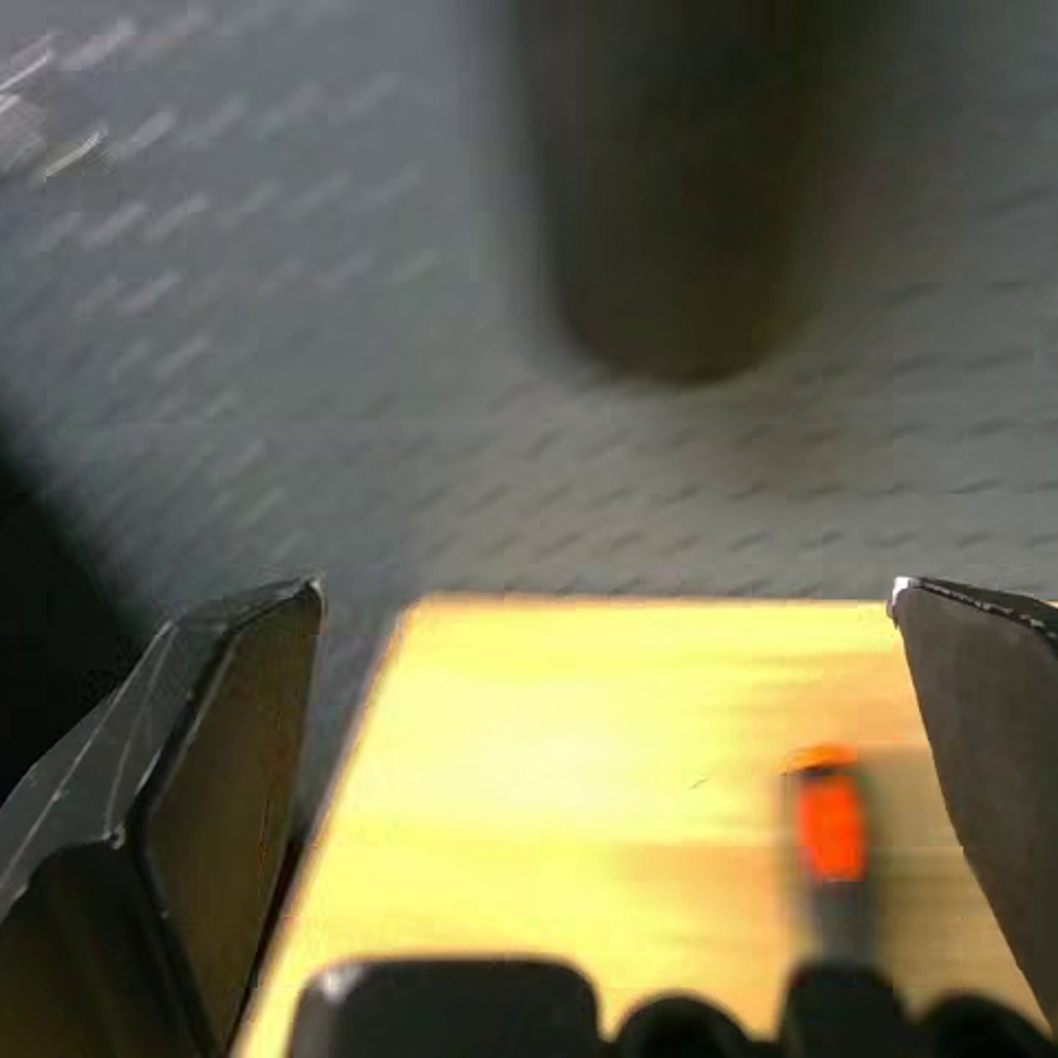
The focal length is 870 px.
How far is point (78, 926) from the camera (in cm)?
6.1
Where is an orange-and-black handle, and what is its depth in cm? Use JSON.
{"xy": [827, 783], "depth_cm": 26.6}
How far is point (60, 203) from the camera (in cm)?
27.8
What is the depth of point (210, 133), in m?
0.25
